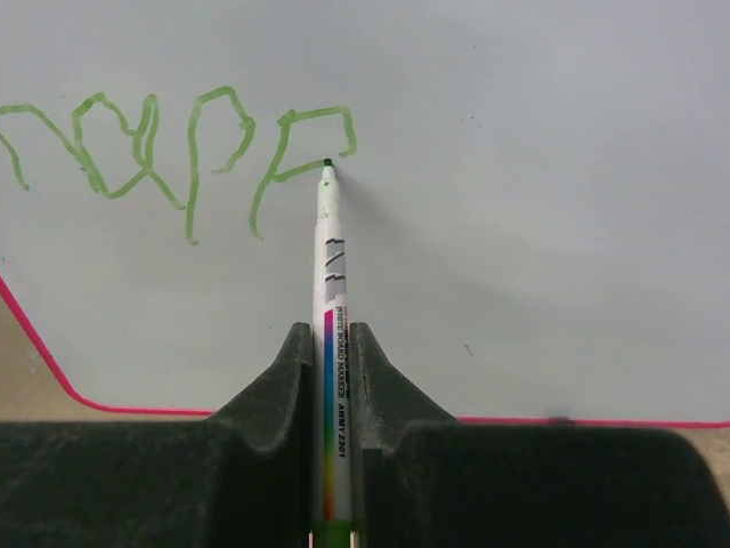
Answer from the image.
Along the camera's viewing axis, the point at (146,32) is 15.8 cm out.
Looking at the point at (55,238) and the point at (27,107), the one further back is the point at (55,238).
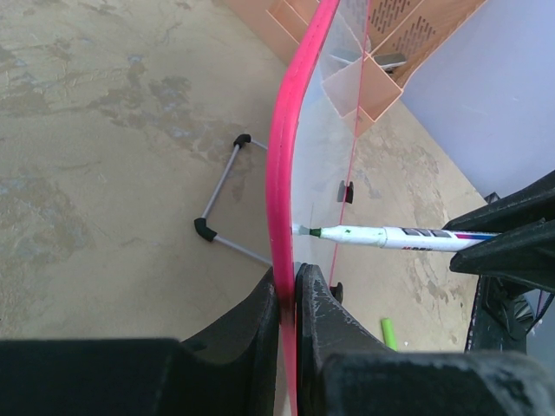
Along the camera's viewing axis, the point at (157,137) is 39.7 cm out.
Looking at the point at (439,263) and the point at (288,257), the one further back is the point at (439,263).
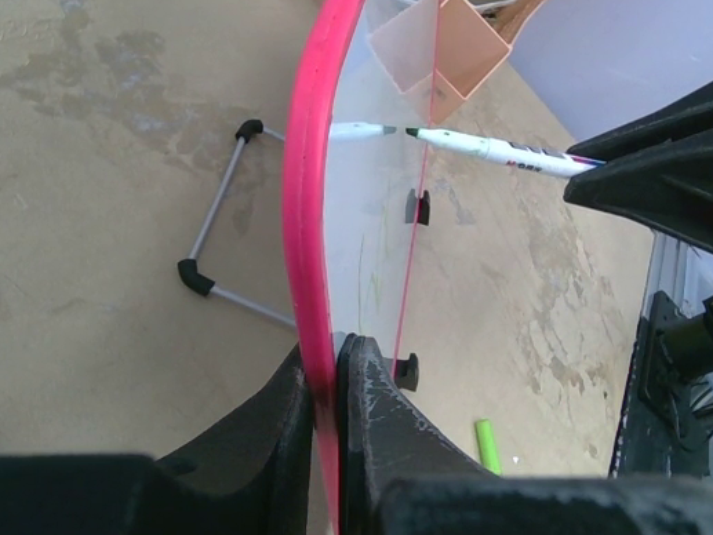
Along the camera's viewing axis, the point at (58,323) is 30.2 cm out.
Looking at the point at (342,15) and the point at (162,6), the one further back is the point at (162,6).
